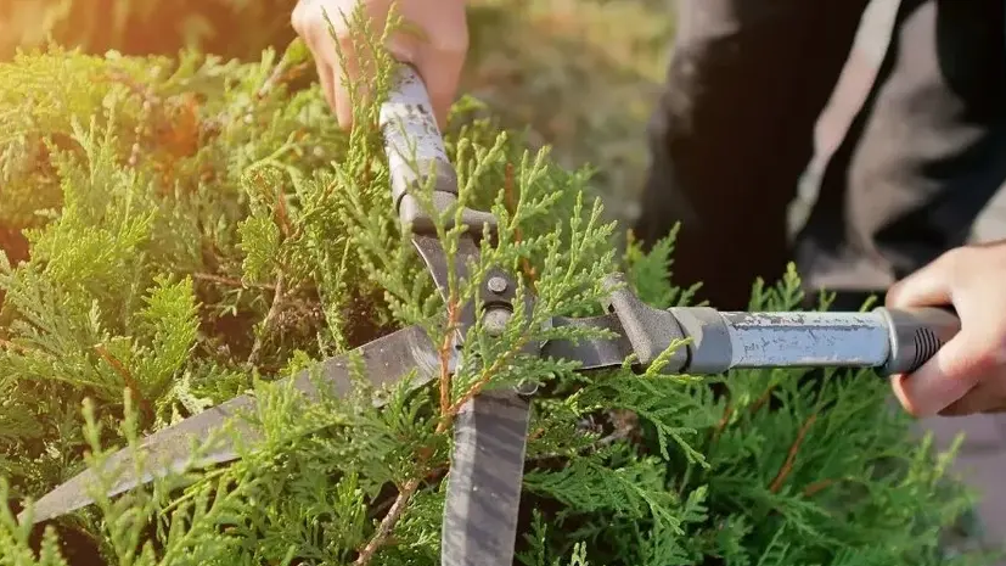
the shear blade near 240,420 z-depth - 21.6 inches
